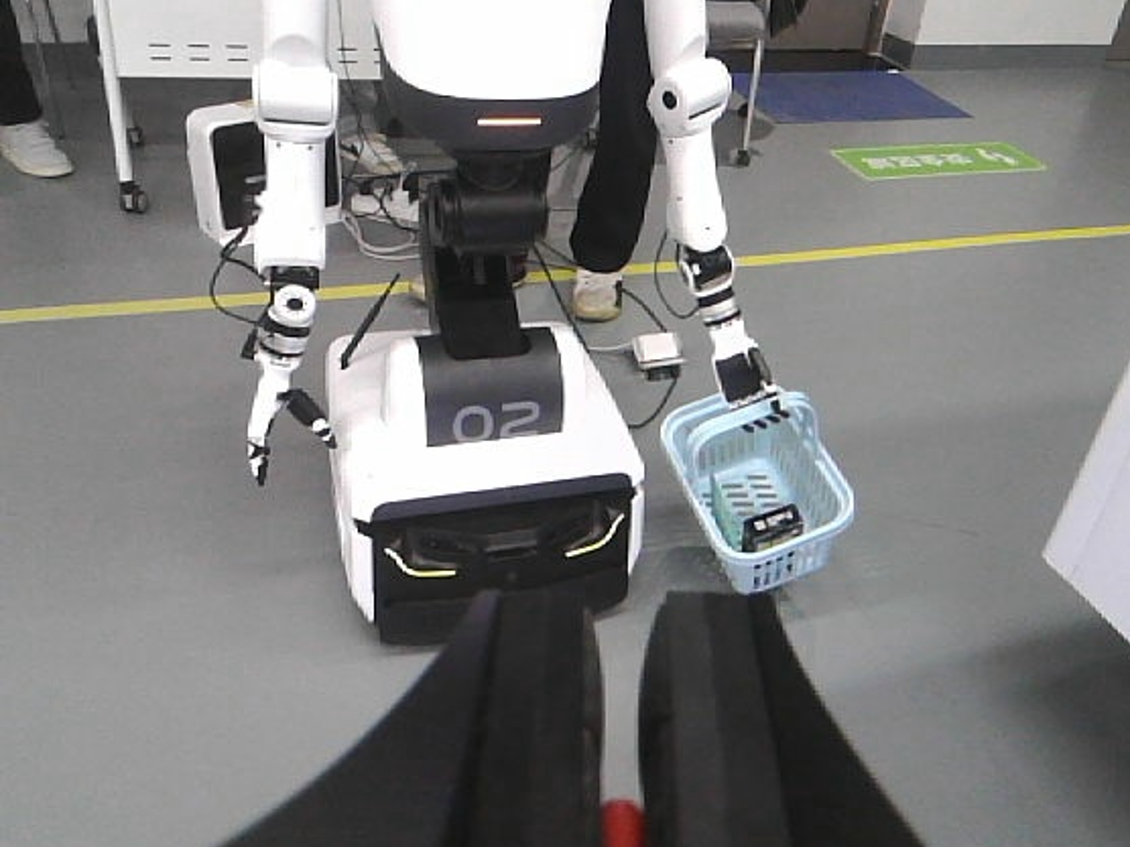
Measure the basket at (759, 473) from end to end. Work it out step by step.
Actual size ~ 30.6 cm
Edges: (725, 400), (805, 573)
Apparent size = sqrt((805 - 725)**2 + (573 - 400)**2) = 191 px
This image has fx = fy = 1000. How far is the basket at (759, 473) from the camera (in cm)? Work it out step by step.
Distance = focal length * actual size / apparent size = 1000 * 30.6 / 191 = 160.2 cm
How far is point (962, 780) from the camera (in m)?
1.452
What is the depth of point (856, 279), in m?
2.758
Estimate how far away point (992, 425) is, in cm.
221.3
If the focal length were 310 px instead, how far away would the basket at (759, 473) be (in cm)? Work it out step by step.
Distance = focal length * actual size / apparent size = 310 * 30.6 / 191 = 49.7 cm
